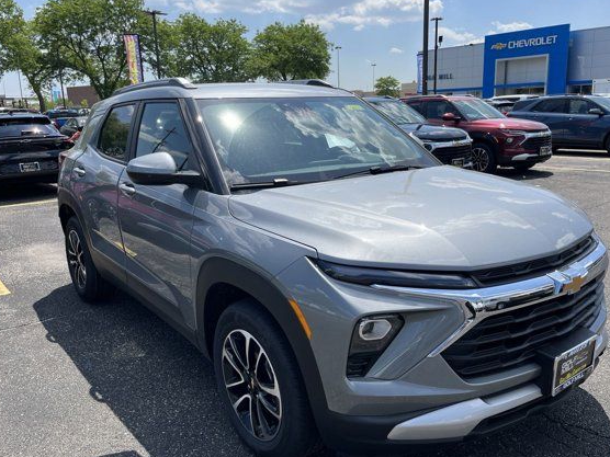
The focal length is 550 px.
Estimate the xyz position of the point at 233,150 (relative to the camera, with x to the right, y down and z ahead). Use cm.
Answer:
(-39, -42, 297)

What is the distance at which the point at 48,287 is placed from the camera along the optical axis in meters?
5.42

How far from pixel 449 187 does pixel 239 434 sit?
64.4 inches

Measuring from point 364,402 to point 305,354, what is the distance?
29cm

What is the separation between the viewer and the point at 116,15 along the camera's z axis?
4369 cm

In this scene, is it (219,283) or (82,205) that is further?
(82,205)

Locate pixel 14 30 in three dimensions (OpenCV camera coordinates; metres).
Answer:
(-21.04, -14.41, 40.53)

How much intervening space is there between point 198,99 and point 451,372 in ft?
6.94

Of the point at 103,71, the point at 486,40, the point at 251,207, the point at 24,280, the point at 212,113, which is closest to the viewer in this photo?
the point at 251,207

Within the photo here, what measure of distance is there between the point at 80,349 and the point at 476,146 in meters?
9.53

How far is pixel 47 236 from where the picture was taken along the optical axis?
7.64 metres

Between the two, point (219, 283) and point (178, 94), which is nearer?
point (219, 283)

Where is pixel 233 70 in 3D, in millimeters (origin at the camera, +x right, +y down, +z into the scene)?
(-7029, -15488, 53980)

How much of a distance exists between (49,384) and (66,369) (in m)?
0.19

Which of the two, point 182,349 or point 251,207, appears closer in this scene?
point 251,207

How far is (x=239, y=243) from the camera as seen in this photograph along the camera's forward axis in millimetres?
2452

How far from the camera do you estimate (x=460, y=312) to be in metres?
1.92

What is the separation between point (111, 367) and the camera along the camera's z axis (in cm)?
367

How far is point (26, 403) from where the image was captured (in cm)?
326

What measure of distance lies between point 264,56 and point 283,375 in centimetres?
5488

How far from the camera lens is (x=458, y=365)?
1996 mm

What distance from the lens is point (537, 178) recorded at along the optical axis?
11.4 metres

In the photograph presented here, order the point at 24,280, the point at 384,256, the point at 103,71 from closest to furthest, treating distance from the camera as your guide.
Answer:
the point at 384,256, the point at 24,280, the point at 103,71
